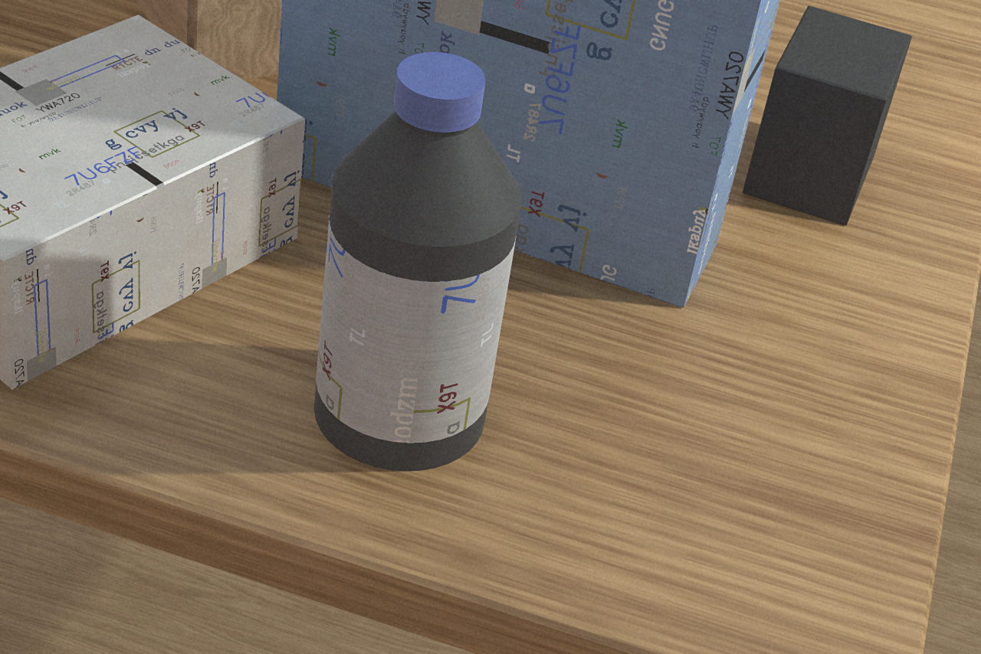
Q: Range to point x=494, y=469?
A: Point x=494, y=469 has a depth from the camera of 0.663 m.
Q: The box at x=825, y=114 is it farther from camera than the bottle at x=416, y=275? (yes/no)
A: Yes.
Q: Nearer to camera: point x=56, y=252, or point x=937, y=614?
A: Out of point x=56, y=252 and point x=937, y=614, closest to the camera is point x=56, y=252.
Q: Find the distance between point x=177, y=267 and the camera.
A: The distance between the lens and point x=177, y=267 is 0.703 m.
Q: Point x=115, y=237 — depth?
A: Looking through the camera, point x=115, y=237 is about 0.664 m away.
